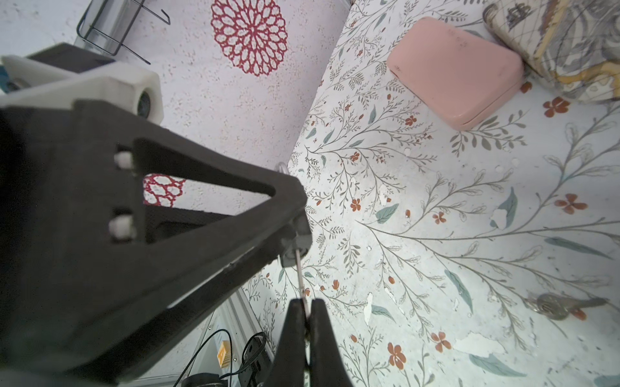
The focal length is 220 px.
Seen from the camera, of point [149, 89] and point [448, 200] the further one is point [448, 200].
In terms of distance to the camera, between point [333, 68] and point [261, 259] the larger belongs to point [333, 68].
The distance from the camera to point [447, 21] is 0.291 m.
